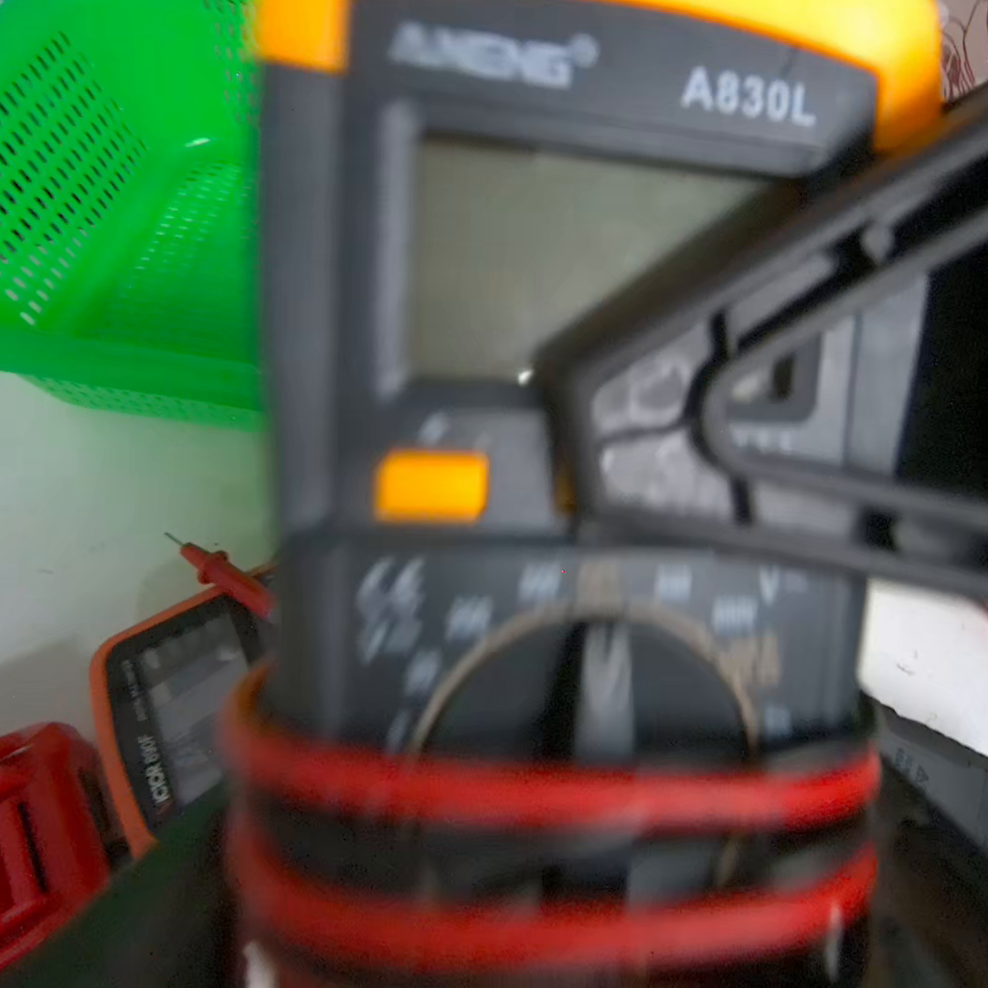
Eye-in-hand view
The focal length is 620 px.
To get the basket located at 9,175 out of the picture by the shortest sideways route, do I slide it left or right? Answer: Left
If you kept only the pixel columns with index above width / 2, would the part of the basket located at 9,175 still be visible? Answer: No
